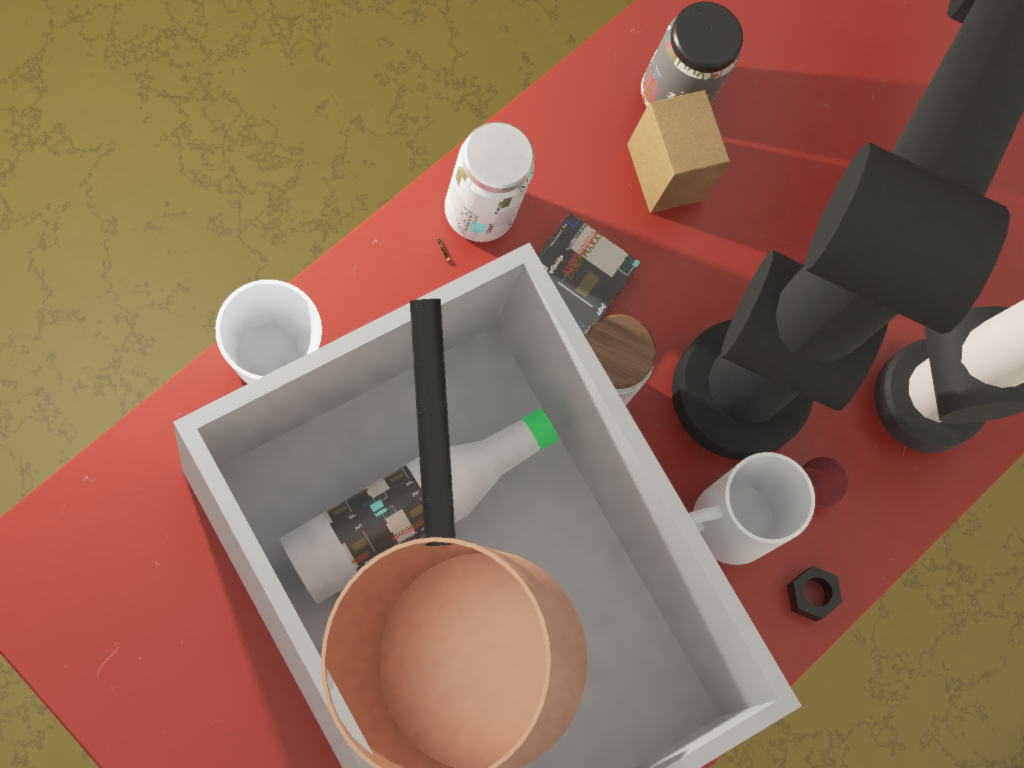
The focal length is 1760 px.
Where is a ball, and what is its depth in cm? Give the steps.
Position in the image: (827, 480)
Endpoints: (820, 457), (836, 503)
Span in the image = sqrt((836 - 820)^2 + (503 - 457)^2) = 49 px
Real span: about 4.1 cm
Distance from the camera = focal length * real span / span in the image = 1760 * 4.1 / 49 = 147.3 cm
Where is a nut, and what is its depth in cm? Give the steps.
Position in the image: (828, 588)
Endpoints: (793, 611), (836, 575)
Span in the image = sqrt((836 - 793)^2 + (611 - 575)^2) = 56 px
Real span: about 4.8 cm
Distance from the camera = focal length * real span / span in the image = 1760 * 4.8 / 56 = 150.9 cm
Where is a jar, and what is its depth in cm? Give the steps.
Position in the image: (489, 181)
Endpoints: (454, 170), (524, 193)
Span in the image = sqrt((524 - 454)^2 + (193 - 170)^2) = 74 px
Real span: about 5.9 cm
Distance from the camera = focal length * real span / span in the image = 1760 * 5.9 / 74 = 140.3 cm
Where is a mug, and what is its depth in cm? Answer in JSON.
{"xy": [758, 505], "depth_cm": 148.9}
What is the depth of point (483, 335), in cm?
149.4
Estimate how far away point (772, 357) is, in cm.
129.8
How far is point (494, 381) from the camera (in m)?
1.485
